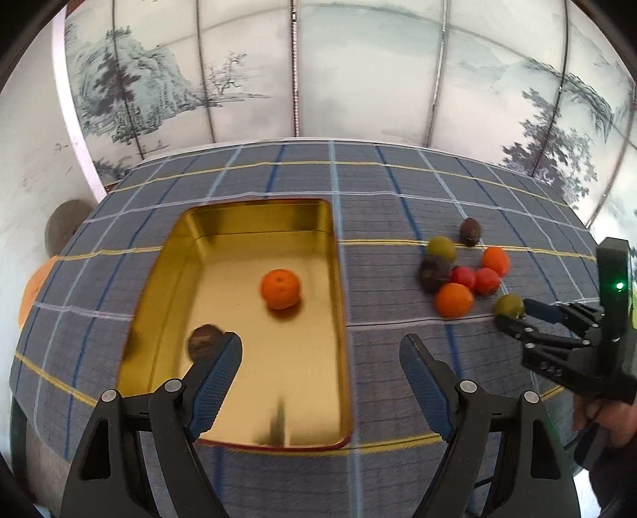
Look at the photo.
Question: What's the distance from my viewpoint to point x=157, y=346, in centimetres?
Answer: about 18.8 centimetres

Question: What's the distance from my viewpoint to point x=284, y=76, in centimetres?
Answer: about 65.1 centimetres

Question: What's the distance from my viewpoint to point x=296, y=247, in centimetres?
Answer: about 27.9 centimetres

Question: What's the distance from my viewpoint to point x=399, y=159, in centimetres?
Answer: about 44.9 centimetres

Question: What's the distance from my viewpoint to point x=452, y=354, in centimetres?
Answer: about 19.3 centimetres

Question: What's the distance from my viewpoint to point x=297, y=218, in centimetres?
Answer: about 27.9 centimetres

